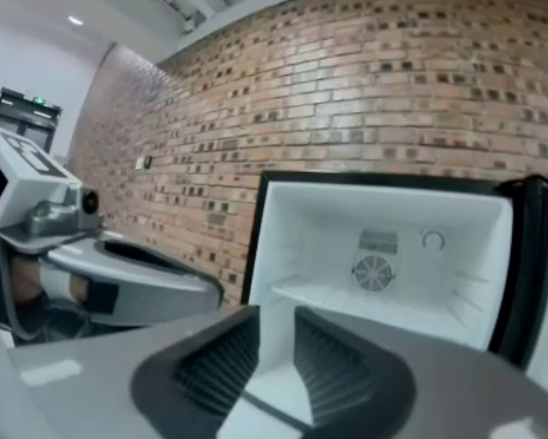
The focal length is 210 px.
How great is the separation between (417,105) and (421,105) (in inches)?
0.56

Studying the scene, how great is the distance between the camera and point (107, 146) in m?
2.112

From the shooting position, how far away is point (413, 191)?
0.840 ft

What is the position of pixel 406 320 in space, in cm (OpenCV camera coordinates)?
(21.6, 16.8, 29.3)

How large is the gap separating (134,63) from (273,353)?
363.5 cm

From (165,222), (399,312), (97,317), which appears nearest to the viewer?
(97,317)

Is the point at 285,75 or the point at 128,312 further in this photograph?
the point at 285,75

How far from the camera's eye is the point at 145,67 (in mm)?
1860

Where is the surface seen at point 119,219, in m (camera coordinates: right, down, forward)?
(-1.362, 0.012, 1.608)

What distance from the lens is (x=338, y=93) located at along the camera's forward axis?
0.718 meters

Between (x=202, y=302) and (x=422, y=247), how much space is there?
18.41 inches

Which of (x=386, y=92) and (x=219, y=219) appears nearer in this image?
(x=386, y=92)

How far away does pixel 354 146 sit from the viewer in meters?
0.675

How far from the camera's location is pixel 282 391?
1.182ft

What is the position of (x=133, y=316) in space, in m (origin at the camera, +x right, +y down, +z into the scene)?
(-0.076, 0.053, 0.096)

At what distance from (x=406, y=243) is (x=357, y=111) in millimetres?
513

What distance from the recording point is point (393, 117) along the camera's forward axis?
0.611 m

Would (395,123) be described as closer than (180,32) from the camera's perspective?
Yes

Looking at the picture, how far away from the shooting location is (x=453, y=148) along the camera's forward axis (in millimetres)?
511

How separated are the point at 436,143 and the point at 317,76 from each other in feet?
1.790

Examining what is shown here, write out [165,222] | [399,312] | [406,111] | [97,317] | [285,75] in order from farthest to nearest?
[165,222]
[285,75]
[406,111]
[399,312]
[97,317]

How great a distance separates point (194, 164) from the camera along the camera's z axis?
1109 millimetres

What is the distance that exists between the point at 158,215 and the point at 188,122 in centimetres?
62.5
